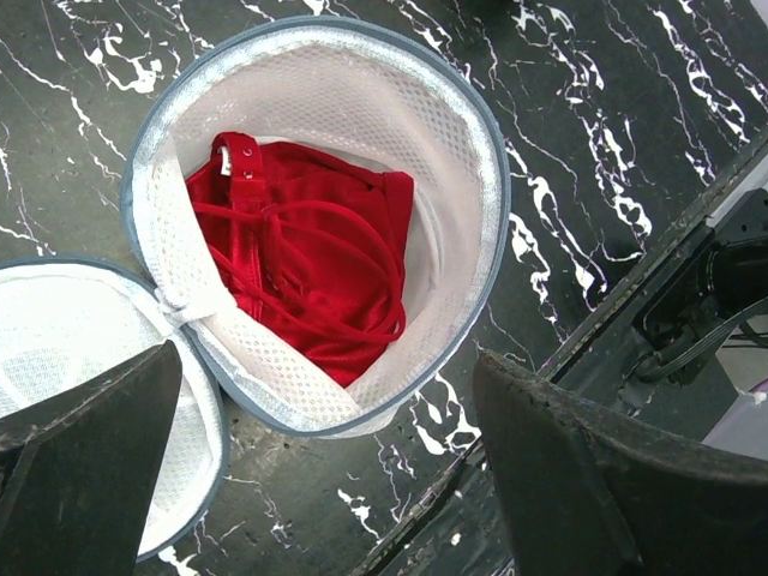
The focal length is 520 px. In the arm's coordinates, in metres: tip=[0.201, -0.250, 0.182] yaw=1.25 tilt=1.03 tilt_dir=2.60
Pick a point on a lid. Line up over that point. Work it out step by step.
Lid: at (45, 321)
Where the gripper would land: (268, 358)
Error right in the image ≈ -0.094 m
Error up in the image ≈ 0.017 m
Image right, in the arm's axes = (cos(yaw), sin(yaw)) = (cos(1.25), sin(1.25)) = (0.315, 0.949)
Image up, in the arm's axes = (-sin(yaw), cos(yaw)) = (-0.949, 0.315)
Move = error right * image right + error up * image up = -0.094 * (0.315, 0.949) + 0.017 * (-0.949, 0.315) = (-0.046, -0.084) m
Goal = tip + move = (0.201, -0.250) + (-0.046, -0.084) = (0.155, -0.334) m
Length of the move = sqrt((-0.046)^2 + (-0.084)^2) = 0.096 m
Lined up to begin with (within 0.02 m)? 0.096 >= 0.02, so no
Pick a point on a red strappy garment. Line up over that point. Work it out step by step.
Red strappy garment: at (303, 216)
Where the gripper would land: (268, 358)
Error right in the image ≈ 0.026 m
Error up in the image ≈ 0.074 m
Image right, in the arm's axes = (cos(yaw), sin(yaw)) = (cos(1.25), sin(1.25)) = (0.315, 0.949)
Image up, in the arm's axes = (-sin(yaw), cos(yaw)) = (-0.949, 0.315)
Move = error right * image right + error up * image up = 0.026 * (0.315, 0.949) + 0.074 * (-0.949, 0.315) = (-0.062, 0.048) m
Goal = tip + move = (0.201, -0.250) + (-0.062, 0.048) = (0.139, -0.202) m
Length of the move = sqrt((-0.062)^2 + 0.048^2) = 0.078 m
Lined up to begin with (within 0.02 m)? 0.078 >= 0.02, so no
